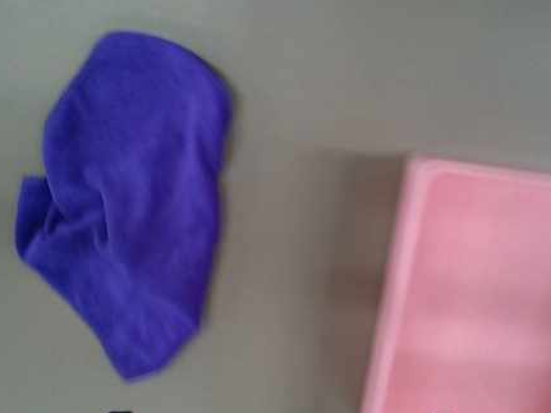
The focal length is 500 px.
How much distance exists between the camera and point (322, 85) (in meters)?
0.42

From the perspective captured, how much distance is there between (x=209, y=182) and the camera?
17.07 inches

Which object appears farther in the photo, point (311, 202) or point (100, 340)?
point (100, 340)

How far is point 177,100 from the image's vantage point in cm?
42.3

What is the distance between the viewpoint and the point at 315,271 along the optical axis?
1.507 ft

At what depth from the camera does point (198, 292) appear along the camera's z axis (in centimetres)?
45.9

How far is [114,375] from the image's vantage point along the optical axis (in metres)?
0.51

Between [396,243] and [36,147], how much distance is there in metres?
0.33

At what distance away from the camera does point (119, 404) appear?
51.9cm

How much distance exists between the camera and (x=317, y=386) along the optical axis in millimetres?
492

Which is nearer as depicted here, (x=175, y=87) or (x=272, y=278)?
(x=175, y=87)

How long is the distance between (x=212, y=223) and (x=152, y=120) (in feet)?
0.33

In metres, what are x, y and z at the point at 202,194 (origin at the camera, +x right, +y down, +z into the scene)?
(-0.062, -0.009, 0.437)

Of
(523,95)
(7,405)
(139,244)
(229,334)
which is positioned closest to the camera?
(523,95)

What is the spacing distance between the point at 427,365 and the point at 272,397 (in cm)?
16.2

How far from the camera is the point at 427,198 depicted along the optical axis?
0.43 m

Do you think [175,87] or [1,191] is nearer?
[175,87]

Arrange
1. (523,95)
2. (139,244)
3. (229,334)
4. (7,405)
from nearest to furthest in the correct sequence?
(523,95) < (139,244) < (229,334) < (7,405)

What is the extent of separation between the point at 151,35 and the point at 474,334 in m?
0.39

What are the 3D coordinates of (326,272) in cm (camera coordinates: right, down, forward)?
(4.8, 6.2, 45.8)

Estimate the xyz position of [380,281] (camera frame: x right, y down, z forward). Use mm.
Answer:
(98, 71, 454)

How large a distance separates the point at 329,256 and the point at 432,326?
12.3cm

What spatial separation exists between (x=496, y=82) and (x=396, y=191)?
120mm
